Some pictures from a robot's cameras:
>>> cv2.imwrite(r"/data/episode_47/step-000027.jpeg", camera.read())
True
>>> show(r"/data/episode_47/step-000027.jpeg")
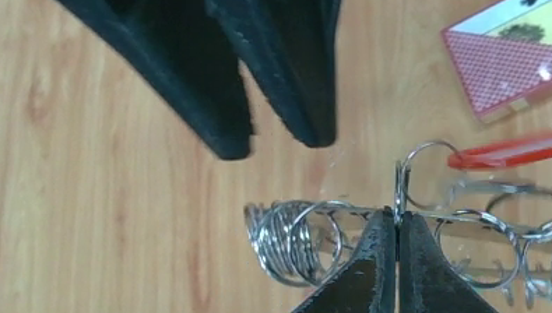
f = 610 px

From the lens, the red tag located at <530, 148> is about fourteen inches away.
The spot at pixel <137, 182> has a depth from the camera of twenty inches.
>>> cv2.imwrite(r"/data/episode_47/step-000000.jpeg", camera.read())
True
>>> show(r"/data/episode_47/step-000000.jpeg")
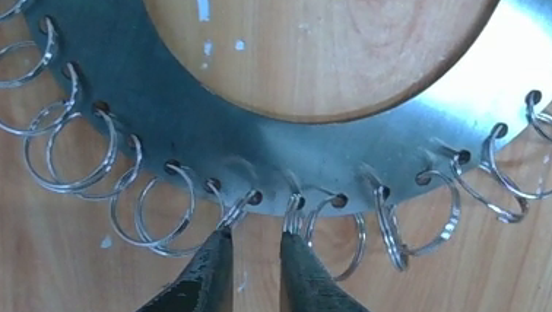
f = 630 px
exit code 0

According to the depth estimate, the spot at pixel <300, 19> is six inches from the camera.
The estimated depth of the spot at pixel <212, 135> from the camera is six inches.
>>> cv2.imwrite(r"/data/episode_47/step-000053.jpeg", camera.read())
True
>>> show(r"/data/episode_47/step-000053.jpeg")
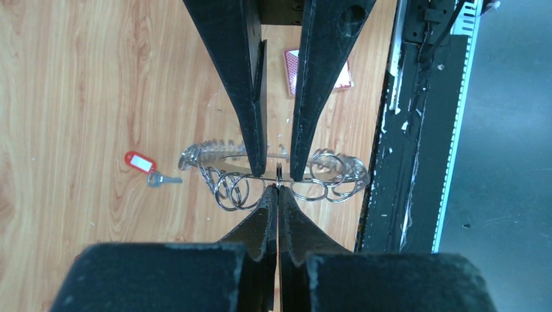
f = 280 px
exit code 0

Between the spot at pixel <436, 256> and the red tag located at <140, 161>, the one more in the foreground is the spot at pixel <436, 256>.
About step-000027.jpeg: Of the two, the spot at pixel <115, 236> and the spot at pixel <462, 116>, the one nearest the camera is the spot at pixel <462, 116>.
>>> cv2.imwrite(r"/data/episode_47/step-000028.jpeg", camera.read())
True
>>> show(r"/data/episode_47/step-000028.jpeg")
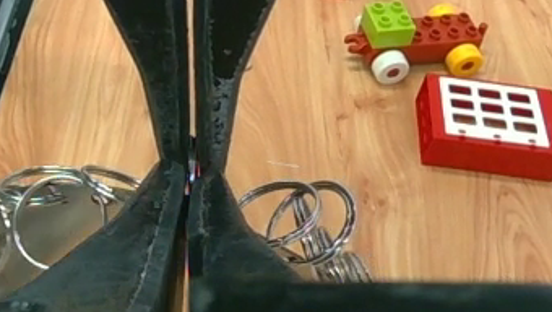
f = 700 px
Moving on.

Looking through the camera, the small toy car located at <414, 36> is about twenty-two inches away.
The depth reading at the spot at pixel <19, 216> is seventeen inches.
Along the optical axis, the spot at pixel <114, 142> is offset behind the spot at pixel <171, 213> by fifteen inches.
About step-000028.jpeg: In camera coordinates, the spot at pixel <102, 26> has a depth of twenty-two inches.
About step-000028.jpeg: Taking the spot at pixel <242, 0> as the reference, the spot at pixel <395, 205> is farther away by fifteen inches.
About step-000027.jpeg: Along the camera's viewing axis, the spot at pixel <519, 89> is thirteen inches out.
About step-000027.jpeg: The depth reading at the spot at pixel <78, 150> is twenty-two inches.
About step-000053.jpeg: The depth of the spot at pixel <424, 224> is eighteen inches.
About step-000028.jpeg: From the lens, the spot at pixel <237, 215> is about five inches away.
